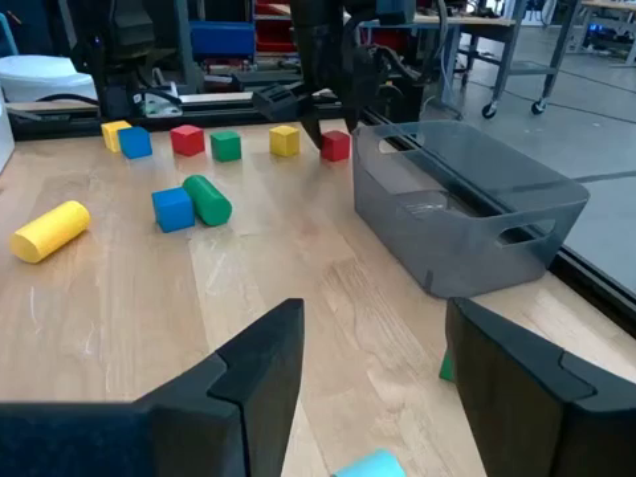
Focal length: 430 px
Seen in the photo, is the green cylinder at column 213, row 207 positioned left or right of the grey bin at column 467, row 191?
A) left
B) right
A) left
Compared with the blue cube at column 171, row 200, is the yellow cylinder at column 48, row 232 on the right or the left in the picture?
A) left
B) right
A) left
